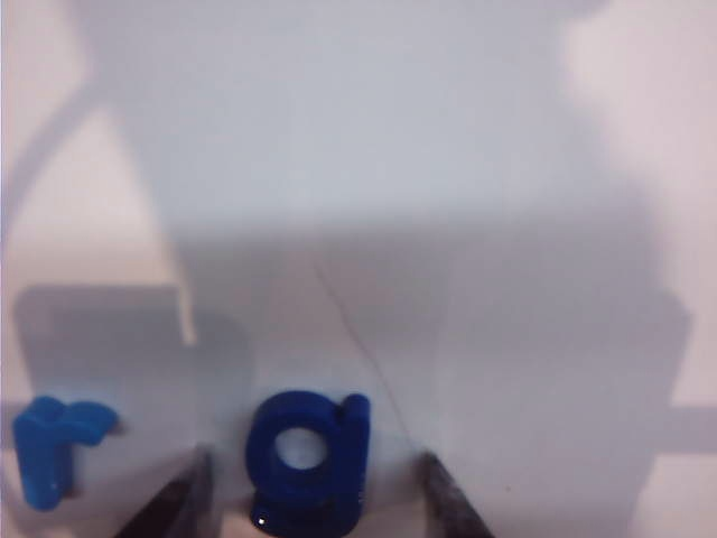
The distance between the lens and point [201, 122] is 8.0 centimetres.
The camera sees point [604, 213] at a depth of 8.5 centimetres.
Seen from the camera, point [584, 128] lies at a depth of 8.0 centimetres.
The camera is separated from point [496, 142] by 8.1 centimetres.
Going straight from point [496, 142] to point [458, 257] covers 2.0 centimetres.
